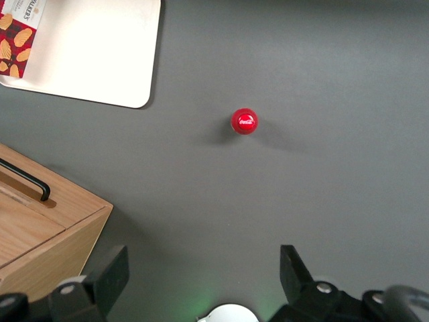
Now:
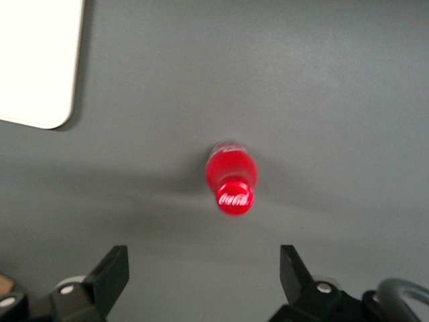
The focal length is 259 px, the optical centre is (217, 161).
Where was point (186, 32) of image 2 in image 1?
[215, 47]
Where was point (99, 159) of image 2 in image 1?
[165, 125]
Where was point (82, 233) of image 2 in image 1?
[154, 171]
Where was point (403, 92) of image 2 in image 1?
[347, 76]
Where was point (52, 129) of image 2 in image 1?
[138, 108]
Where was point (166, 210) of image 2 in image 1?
[205, 155]
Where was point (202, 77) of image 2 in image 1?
[225, 73]
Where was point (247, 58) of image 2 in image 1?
[251, 61]
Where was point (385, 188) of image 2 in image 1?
[341, 136]
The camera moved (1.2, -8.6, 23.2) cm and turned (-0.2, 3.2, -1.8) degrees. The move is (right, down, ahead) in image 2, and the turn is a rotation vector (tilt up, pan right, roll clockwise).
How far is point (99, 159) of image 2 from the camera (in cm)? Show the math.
Match in image 1: (165, 125)
Lens distortion: small
With the camera's turn undone = (165, 125) rotated by (0.2, -3.2, 1.8) degrees = (151, 122)
Parallax in x = 151 − 99 = 52 px
Pixels from centre = 151 − 217 = -66 px
Depth = (focal length × move right − pixels from centre × move ahead) ÷ parallax = (259 × 1.2 − (-66) × 23.2) ÷ 52 = (310.8 − (-1531.2)) ÷ 52 = 1842 ÷ 52 = 35.4 cm
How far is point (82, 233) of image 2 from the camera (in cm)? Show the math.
Match in image 1: (154, 171)
Lens distortion: small
With the camera's turn undone = (154, 171) rotated by (0.2, -3.2, 1.8) degrees = (138, 168)
Parallax in y = 168 − 233 = -65 px
Pixels from centre = 168 − 161 = 7 px
Depth = (focal length × move down − pixels from centre × move ahead) ÷ parallax = (259 × (-8.6) − 7 × 23.2) ÷ (-65) = (-2227.4 − 162.4) ÷ (-65) = -2389.8 ÷ (-65) = 36.8 cm
